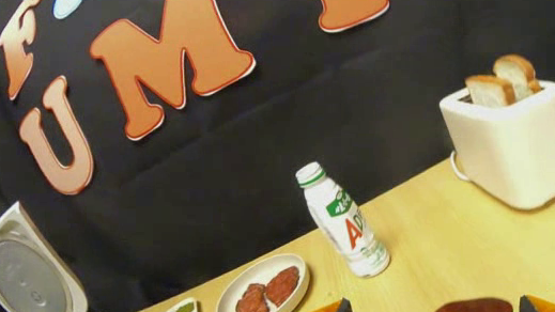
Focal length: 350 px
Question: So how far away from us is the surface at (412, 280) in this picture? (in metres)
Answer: That's 0.395m.

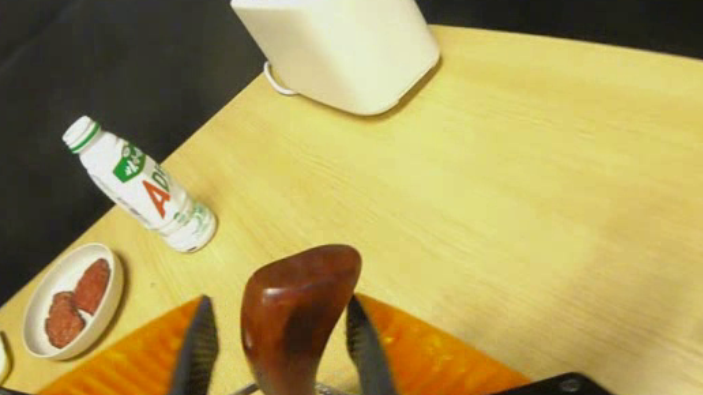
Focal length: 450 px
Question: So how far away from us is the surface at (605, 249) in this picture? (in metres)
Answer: That's 0.247m.

